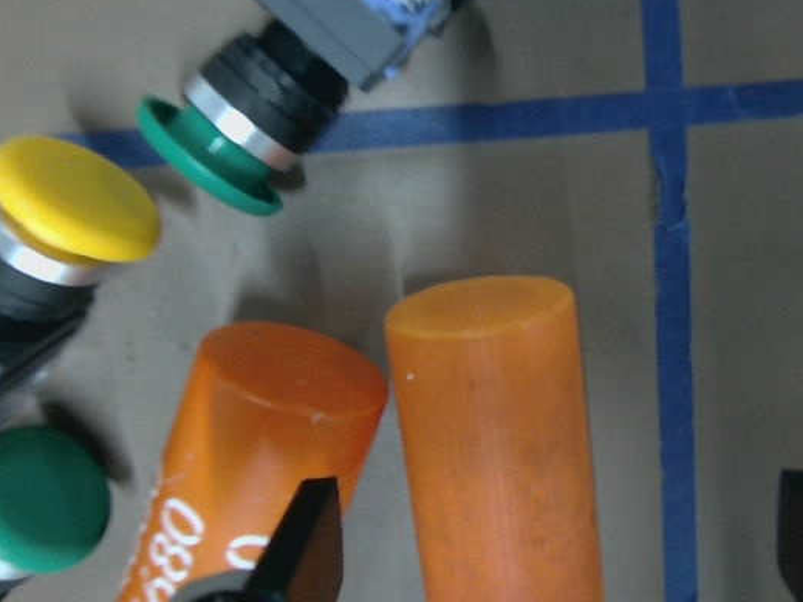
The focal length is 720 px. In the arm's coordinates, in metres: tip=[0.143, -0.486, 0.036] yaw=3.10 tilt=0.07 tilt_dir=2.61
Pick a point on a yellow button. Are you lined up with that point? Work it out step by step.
Yellow button: pixel (68, 195)
Spot straight below the gripper: (550, 479)
Error right in the image ≈ -0.103 m
Error up in the image ≈ 0.068 m
Image right, in the arm's axes = (cos(yaw), sin(yaw)) = (cos(3.10), sin(3.10)) = (-0.999, 0.042)
Image up, in the arm's axes = (-sin(yaw), cos(yaw)) = (-0.042, -0.999)
Move = error right × image right + error up × image up = -0.103 × (-0.999, 0.042) + 0.068 × (-0.042, -0.999) = (0.100, -0.072) m
New position = tip + move = (0.143, -0.486) + (0.100, -0.072) = (0.243, -0.558) m
Length of the move = √(0.100² + (-0.072)²) = 0.123 m
Lined up (within 0.02 m)? 0.123 ≥ 0.02, so no
